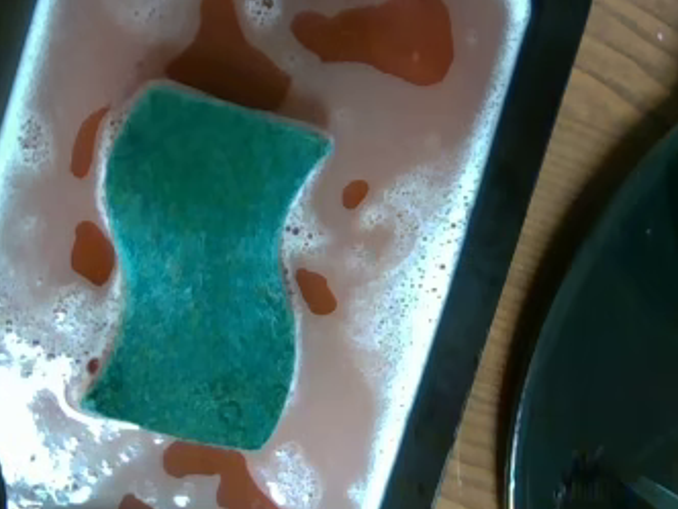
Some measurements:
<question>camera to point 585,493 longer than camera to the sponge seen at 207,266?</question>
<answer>No</answer>
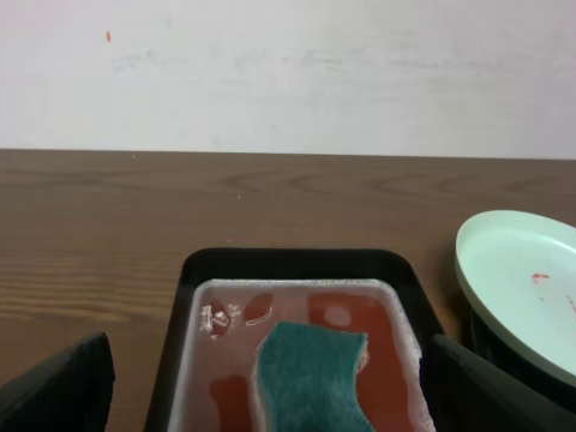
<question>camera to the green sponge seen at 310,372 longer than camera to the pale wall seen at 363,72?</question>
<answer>No</answer>
